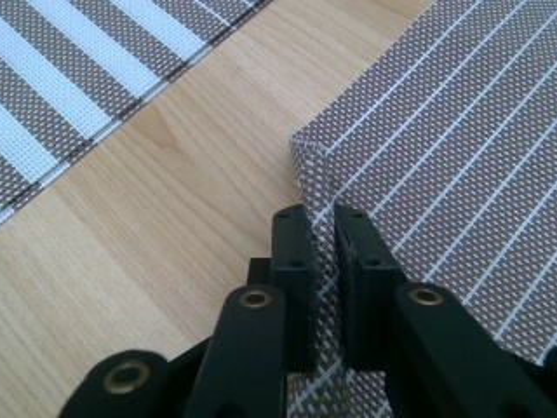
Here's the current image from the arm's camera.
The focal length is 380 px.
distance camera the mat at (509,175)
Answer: 11.0 centimeters
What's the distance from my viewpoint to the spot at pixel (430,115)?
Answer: 12.0 centimeters
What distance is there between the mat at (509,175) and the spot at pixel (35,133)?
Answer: 15.6 centimeters
